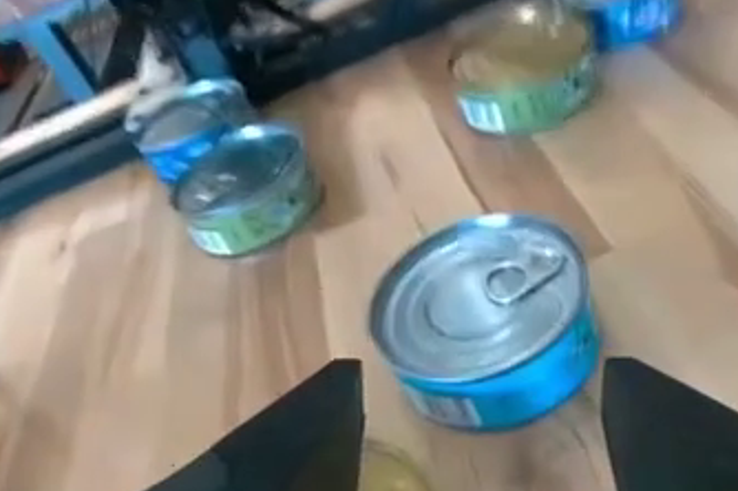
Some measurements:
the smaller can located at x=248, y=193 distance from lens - 39.0 centimetres.
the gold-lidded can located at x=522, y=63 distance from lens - 39.6 centimetres.
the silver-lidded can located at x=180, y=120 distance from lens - 49.9 centimetres.
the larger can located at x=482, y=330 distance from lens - 25.7 centimetres.
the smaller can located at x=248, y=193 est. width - 7.4 centimetres.
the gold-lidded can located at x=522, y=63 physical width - 7.8 centimetres.
